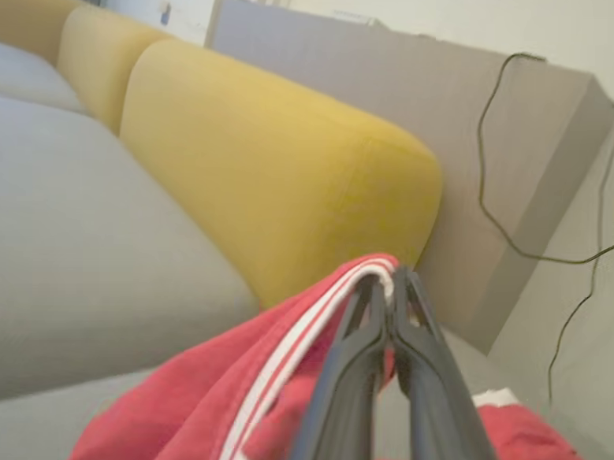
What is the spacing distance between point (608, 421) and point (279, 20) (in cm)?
144.6

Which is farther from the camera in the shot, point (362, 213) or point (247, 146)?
point (247, 146)

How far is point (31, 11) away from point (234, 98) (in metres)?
1.97

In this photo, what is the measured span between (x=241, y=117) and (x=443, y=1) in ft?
2.43

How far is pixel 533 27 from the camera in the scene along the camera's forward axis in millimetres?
881

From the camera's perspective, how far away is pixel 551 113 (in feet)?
2.03

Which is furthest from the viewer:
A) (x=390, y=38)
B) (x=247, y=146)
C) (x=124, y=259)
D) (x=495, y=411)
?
(x=390, y=38)

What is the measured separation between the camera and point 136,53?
1437 millimetres

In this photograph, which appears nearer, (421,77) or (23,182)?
(23,182)

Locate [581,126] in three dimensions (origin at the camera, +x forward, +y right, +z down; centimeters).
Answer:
(63.0, 50.1, -19.5)

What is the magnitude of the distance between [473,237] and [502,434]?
17.36 inches

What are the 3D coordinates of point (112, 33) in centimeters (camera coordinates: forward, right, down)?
(155.0, -69.3, -71.1)

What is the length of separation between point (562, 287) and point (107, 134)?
1.25m

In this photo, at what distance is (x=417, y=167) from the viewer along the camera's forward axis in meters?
0.67

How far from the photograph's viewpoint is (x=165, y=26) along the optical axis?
203.1cm

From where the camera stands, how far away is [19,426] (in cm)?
32.1

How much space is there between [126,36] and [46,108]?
1.442ft

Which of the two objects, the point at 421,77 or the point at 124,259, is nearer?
the point at 124,259

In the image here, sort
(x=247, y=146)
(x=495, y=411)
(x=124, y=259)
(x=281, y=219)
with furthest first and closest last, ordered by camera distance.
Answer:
(x=247, y=146) → (x=281, y=219) → (x=124, y=259) → (x=495, y=411)

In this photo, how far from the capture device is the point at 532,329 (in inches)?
33.27

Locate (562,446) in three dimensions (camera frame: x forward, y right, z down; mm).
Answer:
(372, 282, 244)

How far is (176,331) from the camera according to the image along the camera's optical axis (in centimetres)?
56.9

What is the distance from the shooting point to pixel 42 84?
151.2 centimetres
